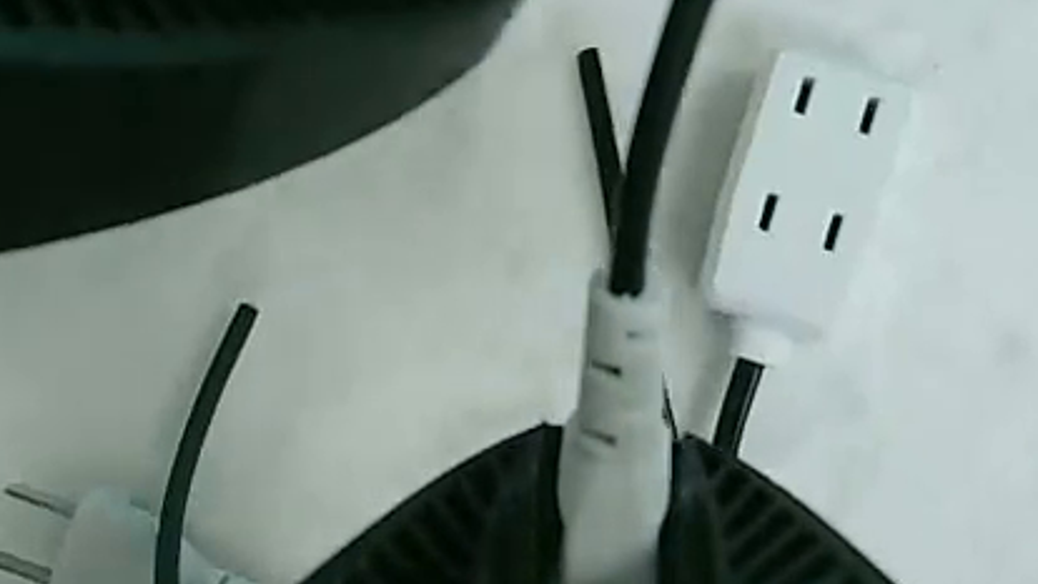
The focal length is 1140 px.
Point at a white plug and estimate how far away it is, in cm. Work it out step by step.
Position in the image: (823, 139)
Opposite edges: (744, 354), (848, 66)
Size in the image = √((848 − 744)² + (354 − 66)²) = 306 px
Actual size ≈ 5.6 cm
Distance from the camera = focal length × actual size ÷ size in the image = 1140 × 5.6 ÷ 306 = 20.9 cm
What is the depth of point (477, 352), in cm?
22.4
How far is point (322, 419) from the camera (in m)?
0.222
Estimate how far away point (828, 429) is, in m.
0.222
